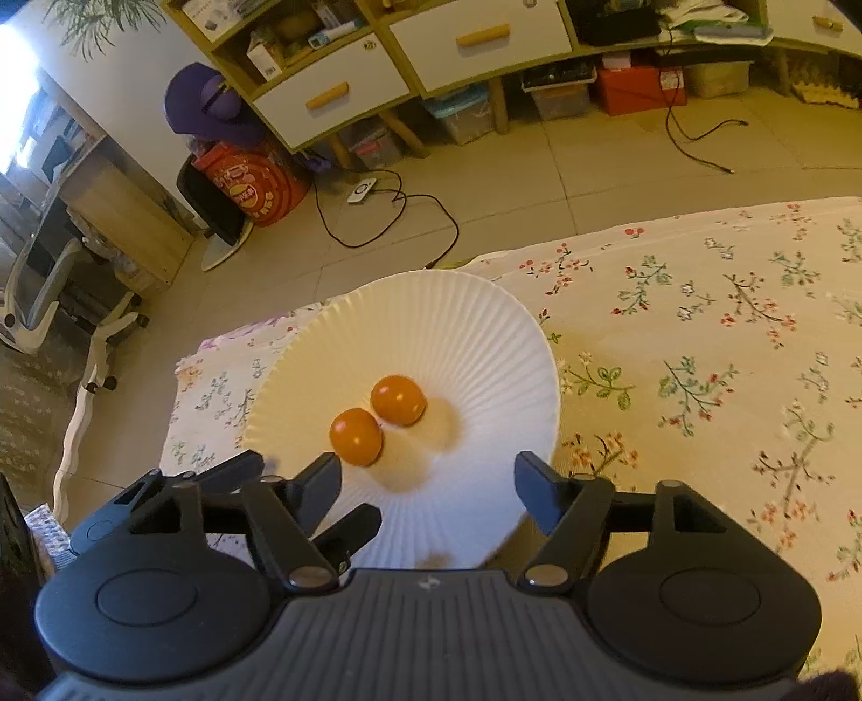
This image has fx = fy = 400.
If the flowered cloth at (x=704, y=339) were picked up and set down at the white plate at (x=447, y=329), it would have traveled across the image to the left.
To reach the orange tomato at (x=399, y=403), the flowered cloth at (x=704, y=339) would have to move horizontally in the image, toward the left.
